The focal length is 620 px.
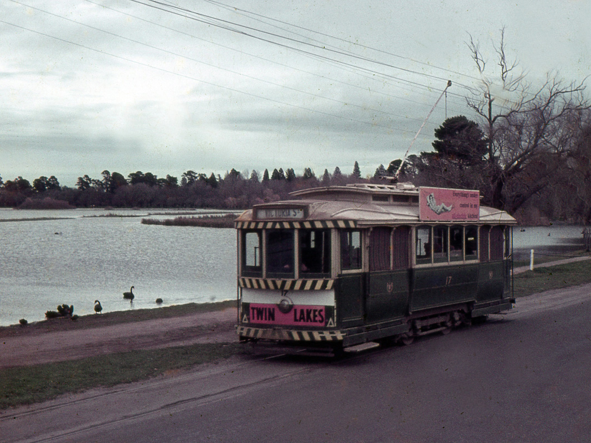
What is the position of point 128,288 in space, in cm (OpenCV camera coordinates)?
(-871, 352, 3235)

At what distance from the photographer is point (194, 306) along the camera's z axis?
2171 centimetres

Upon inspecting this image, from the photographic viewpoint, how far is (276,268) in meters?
11.9

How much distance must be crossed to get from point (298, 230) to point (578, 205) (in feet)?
154

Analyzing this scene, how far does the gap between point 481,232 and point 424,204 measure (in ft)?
9.80

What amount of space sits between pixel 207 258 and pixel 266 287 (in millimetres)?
35885

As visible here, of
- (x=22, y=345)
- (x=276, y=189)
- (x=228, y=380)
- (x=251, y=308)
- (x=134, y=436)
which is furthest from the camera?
(x=276, y=189)

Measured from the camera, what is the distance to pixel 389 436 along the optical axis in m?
7.20

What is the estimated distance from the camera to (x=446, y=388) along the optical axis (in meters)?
9.42

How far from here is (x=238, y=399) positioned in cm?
902

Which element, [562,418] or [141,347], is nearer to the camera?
[562,418]

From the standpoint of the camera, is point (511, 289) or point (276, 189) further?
point (276, 189)

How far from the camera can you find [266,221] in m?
12.1

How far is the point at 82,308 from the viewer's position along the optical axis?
2575cm

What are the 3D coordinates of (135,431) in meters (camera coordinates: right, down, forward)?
(-1.96, 2.58, 7.60)

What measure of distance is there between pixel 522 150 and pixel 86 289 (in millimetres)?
25023

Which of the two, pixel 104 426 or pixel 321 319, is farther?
pixel 321 319

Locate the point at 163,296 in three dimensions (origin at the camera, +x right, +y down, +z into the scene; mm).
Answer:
(-6257, 3550, 29230)

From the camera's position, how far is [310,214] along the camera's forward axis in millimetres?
11755

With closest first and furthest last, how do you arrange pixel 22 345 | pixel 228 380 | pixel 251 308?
pixel 228 380, pixel 251 308, pixel 22 345

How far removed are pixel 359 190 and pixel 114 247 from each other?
5187 centimetres

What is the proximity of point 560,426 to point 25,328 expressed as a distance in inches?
595

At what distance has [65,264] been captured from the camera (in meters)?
45.3
